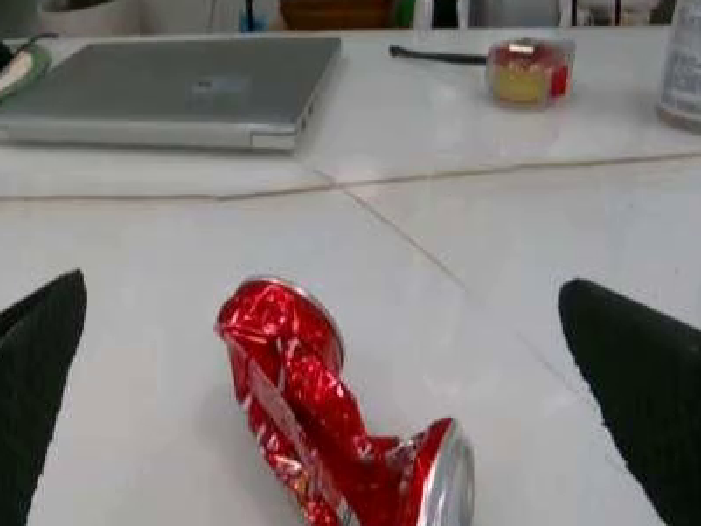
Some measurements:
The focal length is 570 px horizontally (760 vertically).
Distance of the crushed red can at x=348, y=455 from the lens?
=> 187 millimetres
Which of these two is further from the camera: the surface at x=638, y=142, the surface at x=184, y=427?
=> the surface at x=638, y=142
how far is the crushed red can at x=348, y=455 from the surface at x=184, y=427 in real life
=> 104 millimetres
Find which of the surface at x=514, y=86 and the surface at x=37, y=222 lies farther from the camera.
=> the surface at x=514, y=86
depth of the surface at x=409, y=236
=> 358 millimetres
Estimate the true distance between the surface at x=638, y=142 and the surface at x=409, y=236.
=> 187 millimetres
